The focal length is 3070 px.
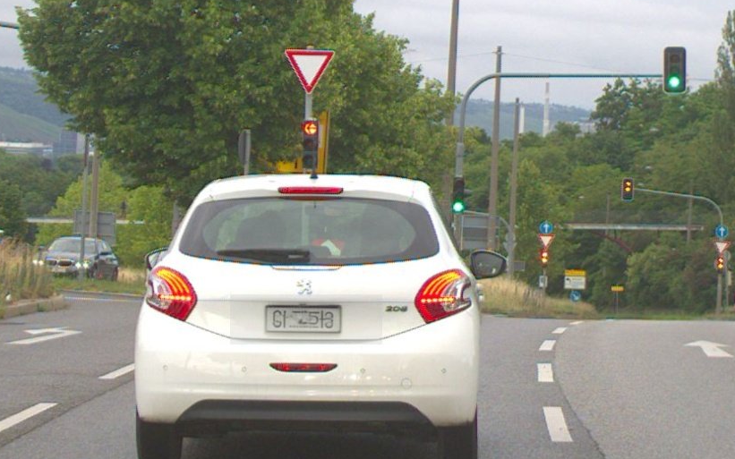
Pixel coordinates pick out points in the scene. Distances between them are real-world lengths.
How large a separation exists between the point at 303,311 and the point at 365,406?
1.69 ft

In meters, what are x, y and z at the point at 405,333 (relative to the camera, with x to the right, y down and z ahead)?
(0.18, 0.47, 13.98)

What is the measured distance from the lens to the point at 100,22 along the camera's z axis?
206 feet

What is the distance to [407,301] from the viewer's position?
13977 millimetres

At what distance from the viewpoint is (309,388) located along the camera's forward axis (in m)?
13.9

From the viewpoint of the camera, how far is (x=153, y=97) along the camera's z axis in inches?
2470

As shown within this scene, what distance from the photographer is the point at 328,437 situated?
14.6m

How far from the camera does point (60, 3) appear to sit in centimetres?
6295

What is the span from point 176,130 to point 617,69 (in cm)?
1226

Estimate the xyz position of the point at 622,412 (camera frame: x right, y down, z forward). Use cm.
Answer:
(162, 115, 1954)

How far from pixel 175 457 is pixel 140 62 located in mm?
49270

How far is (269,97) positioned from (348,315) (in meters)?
48.0

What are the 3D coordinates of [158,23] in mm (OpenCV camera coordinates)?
(-4239, -4155, 62145)

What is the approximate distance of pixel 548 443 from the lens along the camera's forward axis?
55.3 ft

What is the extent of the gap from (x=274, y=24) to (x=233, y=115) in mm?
2035

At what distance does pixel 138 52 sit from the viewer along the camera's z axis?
62.9 m

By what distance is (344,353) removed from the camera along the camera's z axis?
13.9 meters
